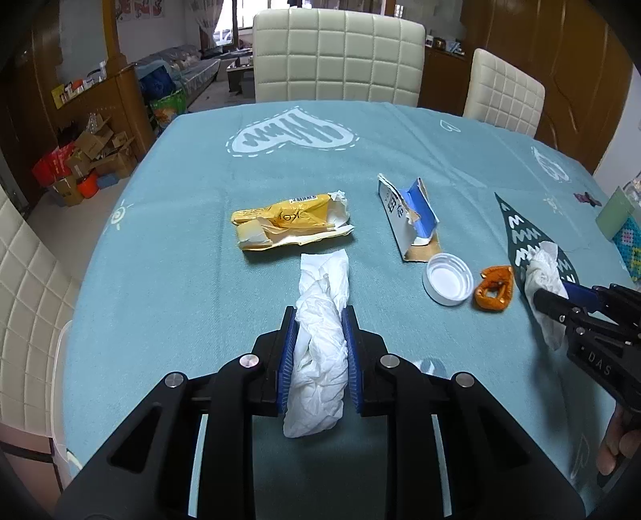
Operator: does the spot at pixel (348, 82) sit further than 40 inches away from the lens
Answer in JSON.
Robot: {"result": false}
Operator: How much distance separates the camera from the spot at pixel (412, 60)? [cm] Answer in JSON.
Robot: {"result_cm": 40.9}
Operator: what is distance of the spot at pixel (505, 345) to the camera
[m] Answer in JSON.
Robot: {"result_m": 0.139}
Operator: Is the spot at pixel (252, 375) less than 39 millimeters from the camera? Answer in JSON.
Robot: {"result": false}
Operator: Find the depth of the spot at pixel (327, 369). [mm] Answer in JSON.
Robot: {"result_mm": 96}
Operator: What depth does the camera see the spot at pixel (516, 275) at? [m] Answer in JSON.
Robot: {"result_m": 0.176}
